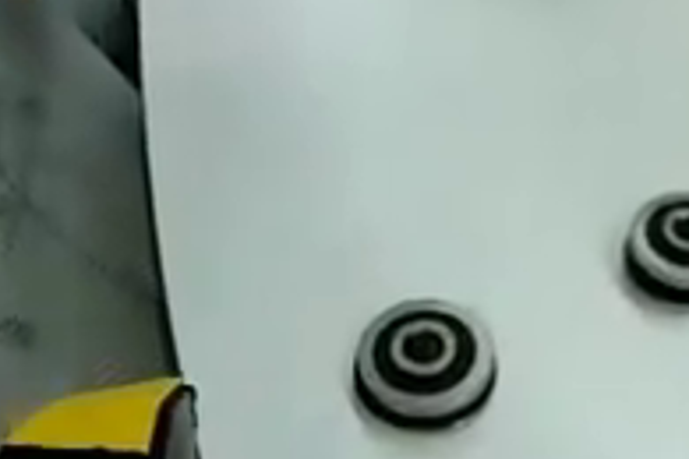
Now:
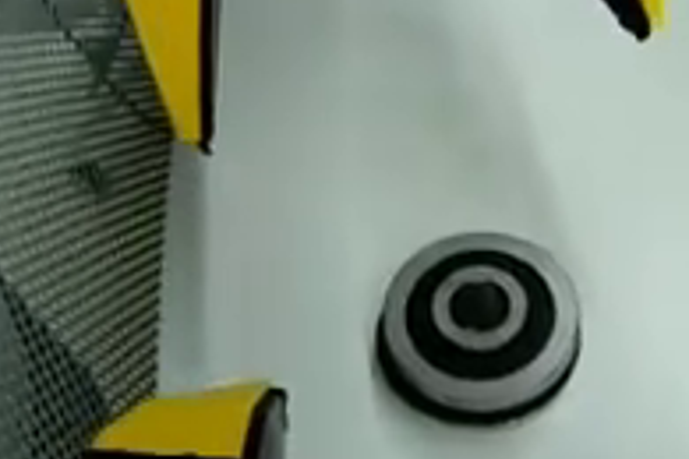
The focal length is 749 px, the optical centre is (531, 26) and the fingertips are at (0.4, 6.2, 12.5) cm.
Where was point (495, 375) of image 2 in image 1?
[441, 390]
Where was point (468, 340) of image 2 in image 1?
[418, 369]
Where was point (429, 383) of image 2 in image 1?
[395, 401]
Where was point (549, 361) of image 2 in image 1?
[477, 376]
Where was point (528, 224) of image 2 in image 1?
[443, 287]
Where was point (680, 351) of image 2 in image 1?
[566, 360]
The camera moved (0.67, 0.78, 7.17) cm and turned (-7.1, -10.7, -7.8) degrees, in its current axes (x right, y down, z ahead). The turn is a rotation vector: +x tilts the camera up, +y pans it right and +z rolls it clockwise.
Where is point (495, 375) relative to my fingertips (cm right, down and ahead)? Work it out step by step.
In image 1: (441, 390)
Lens distortion: too large to triangulate
Depth: about 13.5 cm
Right of the camera: about -0.7 cm
Down from the camera: about 6.8 cm
From the fingertips = (right, down, depth) - fingertips = (-0.7, 6.8, 13.5) - (0.4, 6.2, 12.5) = (-1.1, 0.6, 1.0) cm
If I closed now, would that point be between the fingertips? maybe
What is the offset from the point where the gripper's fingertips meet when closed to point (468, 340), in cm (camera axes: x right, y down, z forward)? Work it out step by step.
In image 1: (418, 369)
Lens distortion: too large to triangulate
Depth: about 13.8 cm
Right of the camera: about -1.3 cm
Down from the camera: about 6.2 cm
From the fingertips = (right, down, depth) - fingertips = (-1.3, 6.2, 13.8) - (0.4, 6.2, 12.5) = (-1.7, 0.0, 1.3) cm
If I closed now, would that point be between the fingertips? maybe
